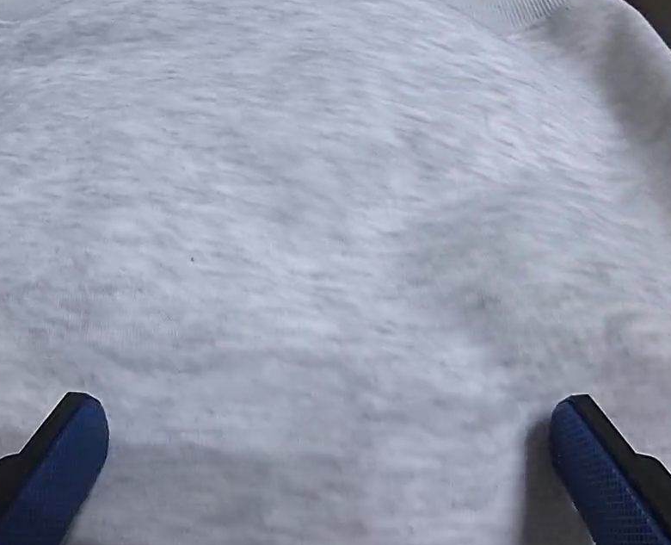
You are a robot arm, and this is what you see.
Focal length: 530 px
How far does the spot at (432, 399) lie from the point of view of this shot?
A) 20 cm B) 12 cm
B
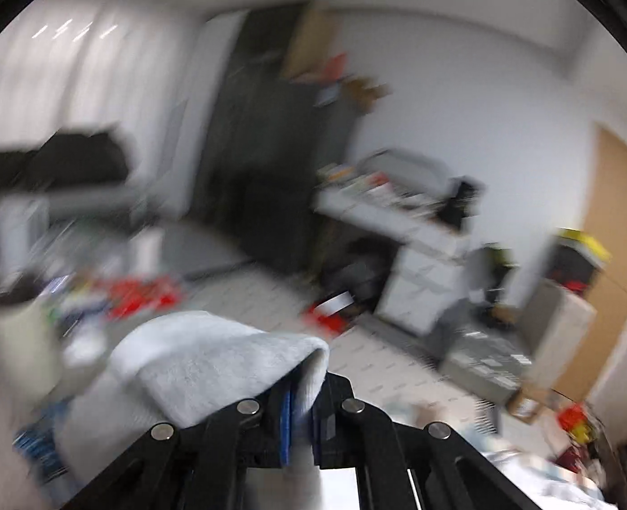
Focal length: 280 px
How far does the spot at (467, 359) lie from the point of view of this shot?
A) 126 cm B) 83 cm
A
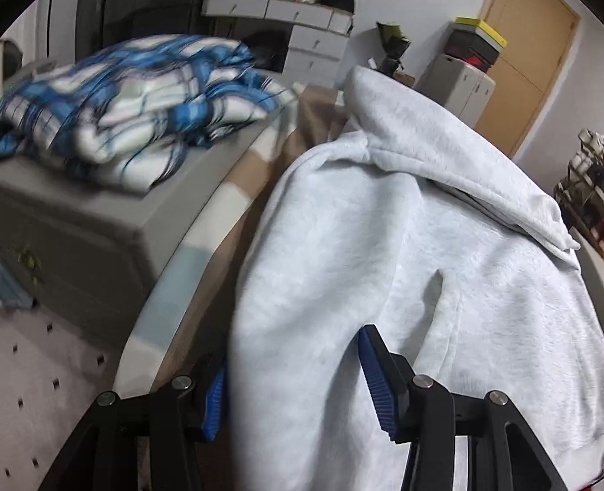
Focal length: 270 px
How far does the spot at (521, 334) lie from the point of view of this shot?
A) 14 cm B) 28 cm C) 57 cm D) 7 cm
A
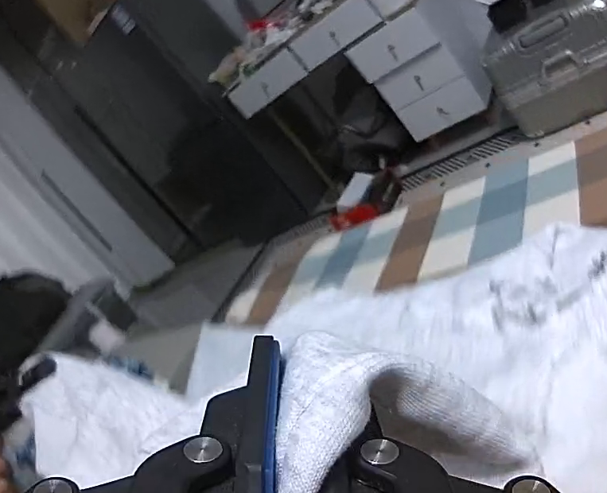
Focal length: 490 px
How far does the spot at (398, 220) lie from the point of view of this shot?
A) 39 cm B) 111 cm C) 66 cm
C
